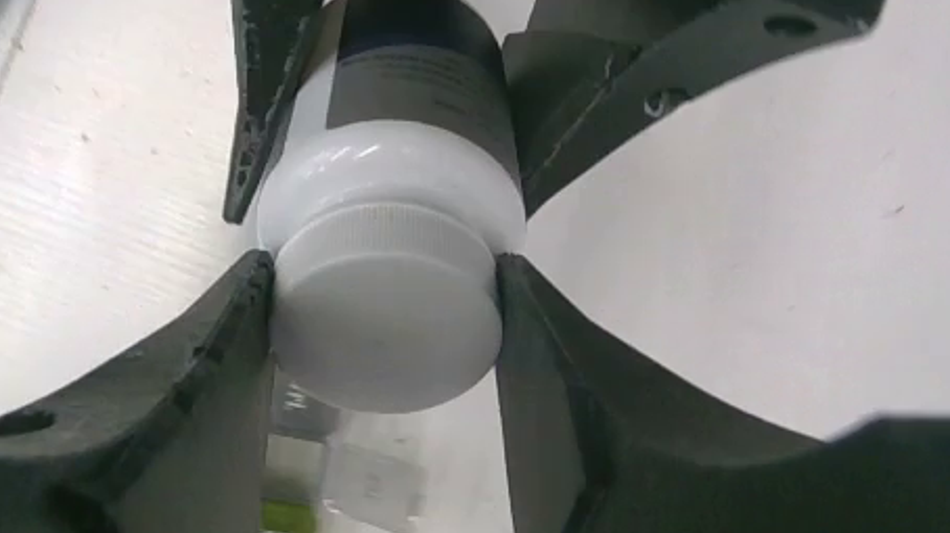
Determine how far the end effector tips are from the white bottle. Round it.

2 cm.

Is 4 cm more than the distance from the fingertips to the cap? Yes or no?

Yes.

